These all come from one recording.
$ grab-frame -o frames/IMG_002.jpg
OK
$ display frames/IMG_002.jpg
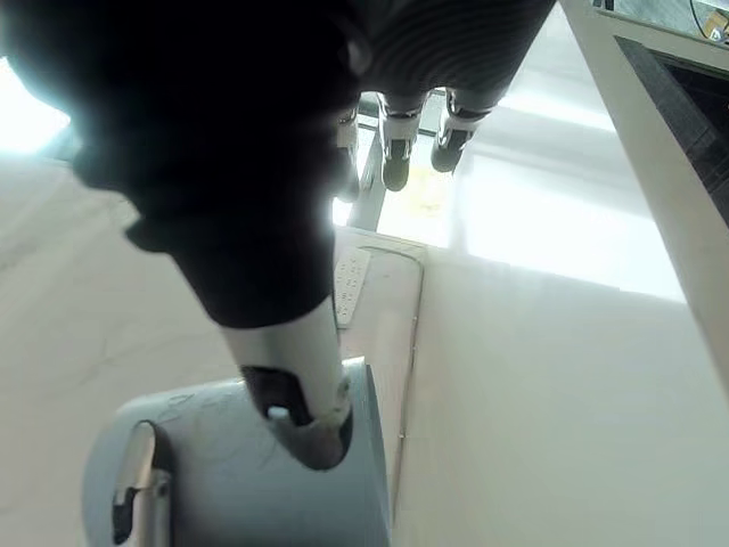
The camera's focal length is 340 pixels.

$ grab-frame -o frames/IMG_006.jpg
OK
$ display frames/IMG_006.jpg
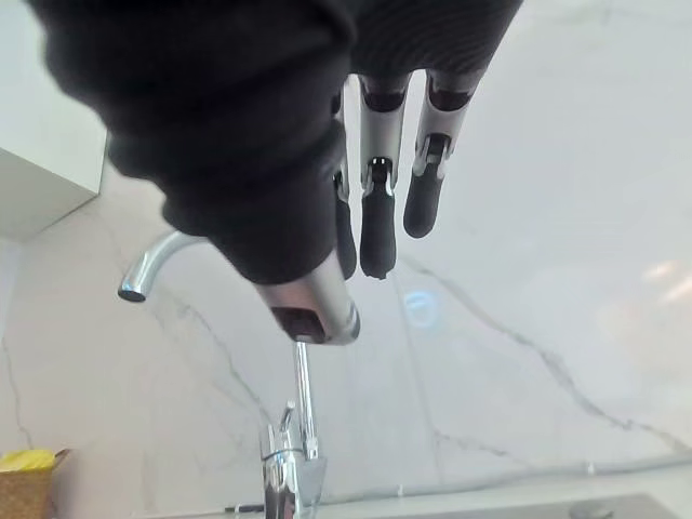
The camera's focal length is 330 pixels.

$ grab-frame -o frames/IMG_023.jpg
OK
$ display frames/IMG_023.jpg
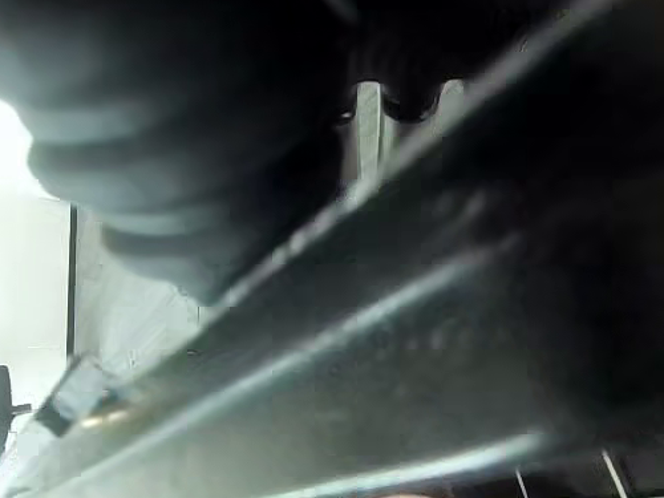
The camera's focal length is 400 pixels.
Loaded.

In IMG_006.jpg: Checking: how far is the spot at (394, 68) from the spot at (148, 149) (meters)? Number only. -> 0.052
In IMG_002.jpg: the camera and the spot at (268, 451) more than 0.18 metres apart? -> no
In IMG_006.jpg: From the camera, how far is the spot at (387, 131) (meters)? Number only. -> 0.117
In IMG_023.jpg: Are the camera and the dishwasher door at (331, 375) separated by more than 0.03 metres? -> yes
